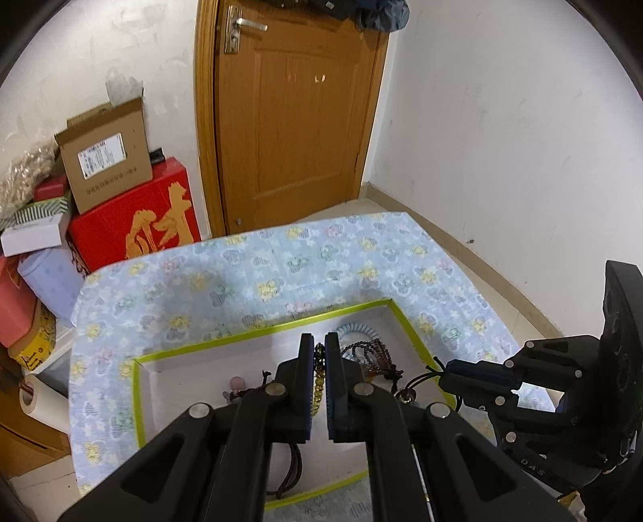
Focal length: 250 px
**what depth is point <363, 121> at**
109.7 cm

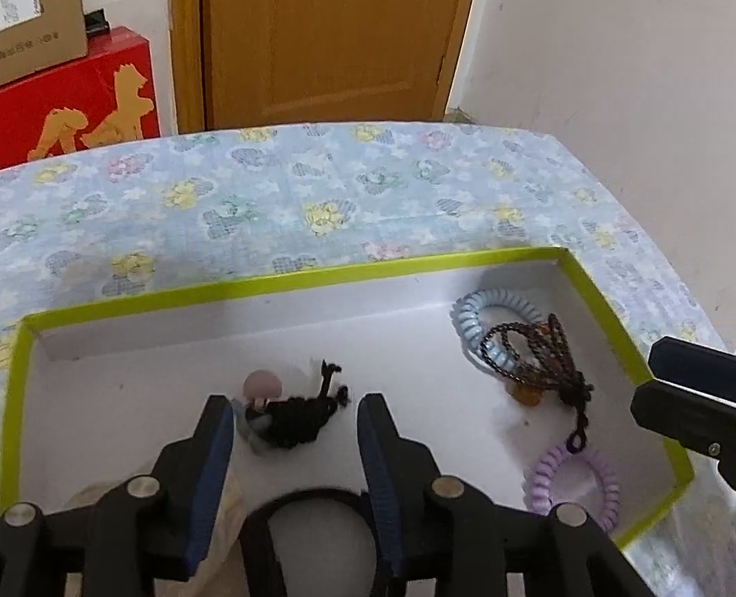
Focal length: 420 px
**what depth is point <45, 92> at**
43.3 cm

